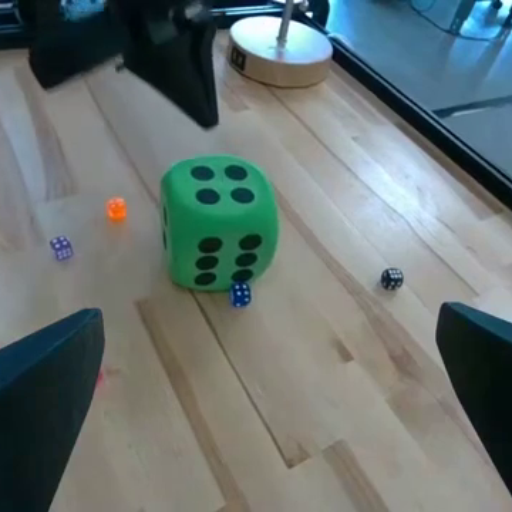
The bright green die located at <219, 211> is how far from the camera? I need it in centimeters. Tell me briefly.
Measured from the camera, the bright green die located at <219, 211> is 31.5 cm away.

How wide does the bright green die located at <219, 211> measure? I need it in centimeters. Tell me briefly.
Edge to edge, the bright green die located at <219, 211> spans 7.9 cm.

